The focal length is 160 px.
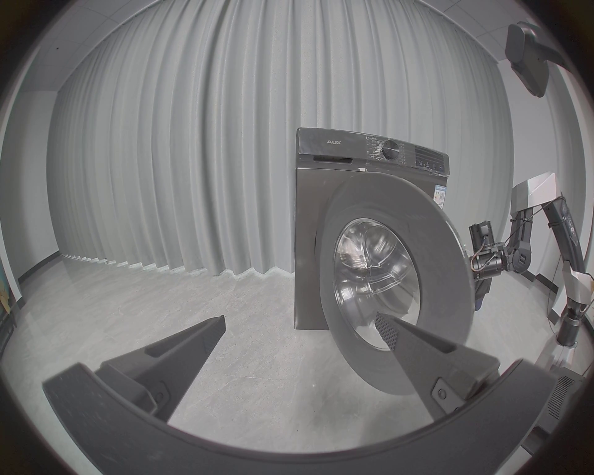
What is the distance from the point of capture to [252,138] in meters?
0.848

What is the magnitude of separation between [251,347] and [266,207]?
80.6cm

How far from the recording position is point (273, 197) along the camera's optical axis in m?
1.006

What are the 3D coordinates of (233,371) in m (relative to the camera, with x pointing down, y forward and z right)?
(0.536, 0.498, -0.250)

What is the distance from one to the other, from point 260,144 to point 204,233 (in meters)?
0.693

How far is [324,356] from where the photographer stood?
23.06 inches

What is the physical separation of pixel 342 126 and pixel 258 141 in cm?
53.1

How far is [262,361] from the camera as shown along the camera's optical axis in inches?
21.88

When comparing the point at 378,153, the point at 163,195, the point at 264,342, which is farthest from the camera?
the point at 163,195

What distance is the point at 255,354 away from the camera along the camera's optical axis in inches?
22.99

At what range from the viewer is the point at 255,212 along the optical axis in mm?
1019

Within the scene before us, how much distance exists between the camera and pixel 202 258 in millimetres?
1138

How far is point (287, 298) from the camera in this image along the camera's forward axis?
37.09 inches

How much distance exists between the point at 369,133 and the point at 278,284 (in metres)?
1.179

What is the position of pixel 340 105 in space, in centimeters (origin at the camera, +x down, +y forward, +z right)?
(-82.9, 81.9, 27.4)

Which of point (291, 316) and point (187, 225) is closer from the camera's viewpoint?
point (291, 316)

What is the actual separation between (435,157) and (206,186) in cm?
119.8

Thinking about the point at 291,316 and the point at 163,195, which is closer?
the point at 291,316

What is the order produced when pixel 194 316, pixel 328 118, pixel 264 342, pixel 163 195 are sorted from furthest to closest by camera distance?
pixel 163 195
pixel 328 118
pixel 194 316
pixel 264 342

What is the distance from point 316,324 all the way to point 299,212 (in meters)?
0.520

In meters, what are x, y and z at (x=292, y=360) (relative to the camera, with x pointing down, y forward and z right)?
(0.514, 0.570, -0.016)

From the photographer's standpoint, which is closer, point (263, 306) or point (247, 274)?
point (263, 306)

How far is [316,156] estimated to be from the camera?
17.44 inches
